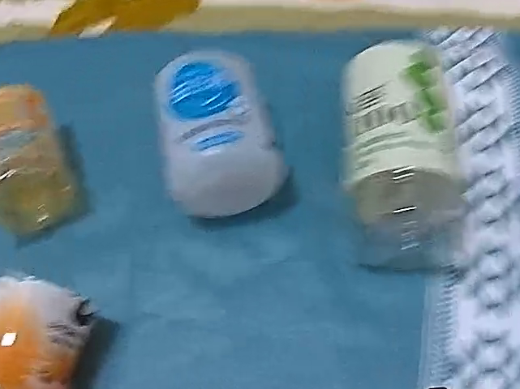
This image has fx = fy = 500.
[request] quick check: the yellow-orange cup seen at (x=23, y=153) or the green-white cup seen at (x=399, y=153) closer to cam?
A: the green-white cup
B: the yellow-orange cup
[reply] A
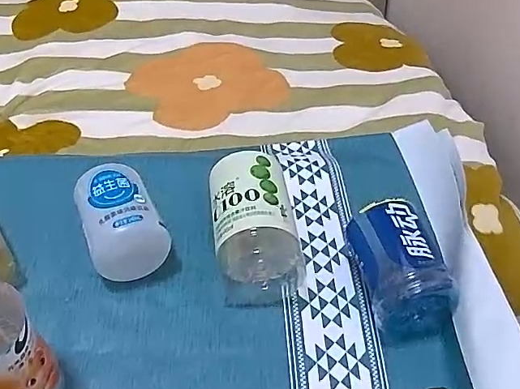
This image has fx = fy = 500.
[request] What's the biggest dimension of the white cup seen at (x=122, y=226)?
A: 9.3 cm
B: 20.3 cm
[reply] A
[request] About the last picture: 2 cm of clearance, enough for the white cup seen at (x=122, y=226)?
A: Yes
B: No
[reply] B
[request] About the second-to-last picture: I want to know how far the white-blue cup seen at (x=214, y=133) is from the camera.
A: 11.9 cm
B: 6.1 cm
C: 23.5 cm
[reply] C
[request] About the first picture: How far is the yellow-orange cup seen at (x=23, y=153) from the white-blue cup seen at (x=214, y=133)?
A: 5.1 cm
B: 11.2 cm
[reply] B
